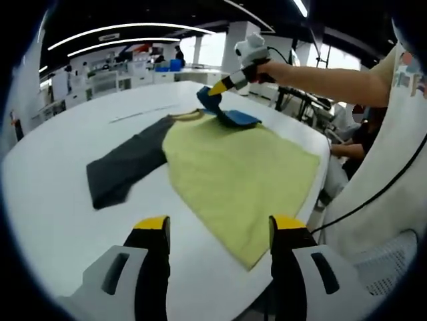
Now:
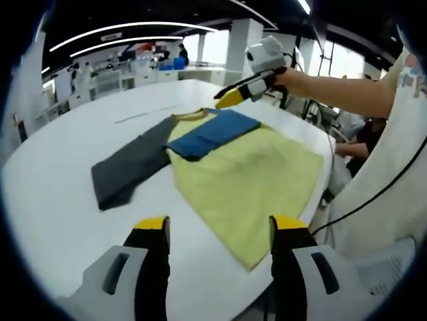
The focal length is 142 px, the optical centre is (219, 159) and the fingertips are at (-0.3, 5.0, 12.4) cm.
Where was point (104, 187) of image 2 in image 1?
[99, 185]
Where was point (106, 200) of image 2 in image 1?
[100, 198]
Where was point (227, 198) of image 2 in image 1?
[223, 197]
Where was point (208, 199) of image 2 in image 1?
[205, 198]
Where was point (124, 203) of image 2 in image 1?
[119, 202]
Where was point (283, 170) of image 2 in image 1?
[279, 170]
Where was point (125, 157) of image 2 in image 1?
[120, 156]
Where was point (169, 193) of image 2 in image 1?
[165, 192]
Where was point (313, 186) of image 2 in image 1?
[310, 186]
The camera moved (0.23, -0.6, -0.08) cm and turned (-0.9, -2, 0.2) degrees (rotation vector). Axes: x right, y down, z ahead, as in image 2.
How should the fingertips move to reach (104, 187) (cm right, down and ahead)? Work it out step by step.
Match in image 1: (99, 185)
Lens distortion: too large to triangulate
Estimated depth ≈ 19.8 cm
Right of the camera ≈ -21.4 cm
Down from the camera ≈ 5.2 cm
Offset = (right, down, depth) − fingertips = (-21.4, 5.2, 19.8) − (-0.3, 5.0, 12.4) = (-21.1, 0.2, 7.4) cm
Would closing now pinch that exact spot? no
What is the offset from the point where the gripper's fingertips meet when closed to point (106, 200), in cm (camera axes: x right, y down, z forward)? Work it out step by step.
Match in image 1: (100, 198)
Lens distortion: too large to triangulate
Estimated depth ≈ 17.6 cm
Right of the camera ≈ -19.0 cm
Down from the camera ≈ 6.9 cm
Offset = (right, down, depth) − fingertips = (-19.0, 6.9, 17.6) − (-0.3, 5.0, 12.4) = (-18.7, 1.9, 5.2) cm
Would closing now pinch that exact spot? no
